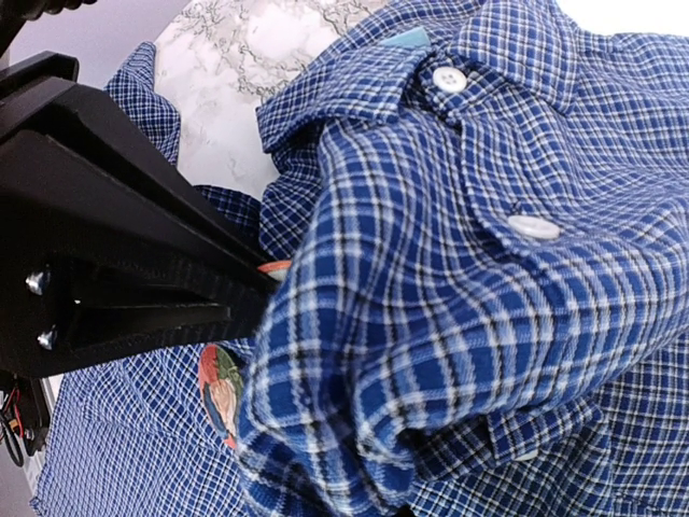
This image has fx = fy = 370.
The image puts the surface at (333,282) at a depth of 62 mm.
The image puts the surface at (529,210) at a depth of 86 mm.
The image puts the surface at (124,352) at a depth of 87 mm.
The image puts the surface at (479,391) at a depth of 53 mm.
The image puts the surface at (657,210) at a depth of 66 mm.
